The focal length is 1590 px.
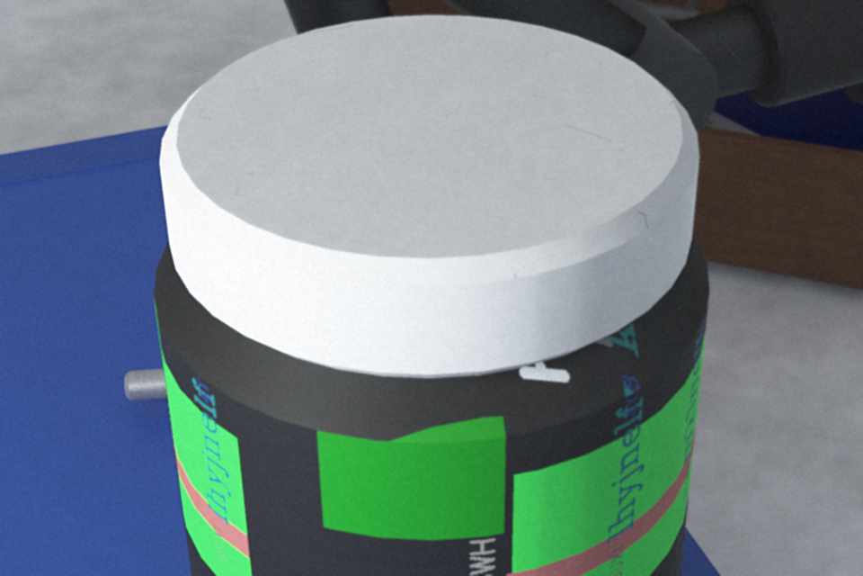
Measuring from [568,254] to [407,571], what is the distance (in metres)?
0.042

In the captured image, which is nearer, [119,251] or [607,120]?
[607,120]

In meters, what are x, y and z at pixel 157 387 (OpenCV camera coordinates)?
(-0.057, 0.021, 0.332)

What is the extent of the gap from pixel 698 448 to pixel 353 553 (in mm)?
993

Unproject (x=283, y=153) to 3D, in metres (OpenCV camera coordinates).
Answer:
(-0.016, -0.015, 0.177)

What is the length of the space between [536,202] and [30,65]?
1.584 m

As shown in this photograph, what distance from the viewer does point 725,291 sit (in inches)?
51.63

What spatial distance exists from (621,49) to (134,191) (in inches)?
19.23

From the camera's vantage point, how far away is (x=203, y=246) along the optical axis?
0.170m

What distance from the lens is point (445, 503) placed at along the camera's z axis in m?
0.172

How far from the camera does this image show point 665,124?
18.2cm

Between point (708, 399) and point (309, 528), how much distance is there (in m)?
1.041

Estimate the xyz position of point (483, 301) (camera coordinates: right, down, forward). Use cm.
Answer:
(0.5, 0.1, 16.0)

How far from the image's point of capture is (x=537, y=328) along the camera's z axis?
164 mm

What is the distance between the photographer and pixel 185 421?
186 mm

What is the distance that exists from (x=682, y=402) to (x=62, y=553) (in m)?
0.159

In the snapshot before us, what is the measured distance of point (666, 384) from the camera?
179 millimetres

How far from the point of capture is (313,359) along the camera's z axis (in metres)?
0.167

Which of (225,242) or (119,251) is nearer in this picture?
(225,242)

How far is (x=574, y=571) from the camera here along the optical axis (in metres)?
0.183

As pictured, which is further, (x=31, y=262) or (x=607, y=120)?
(x=31, y=262)
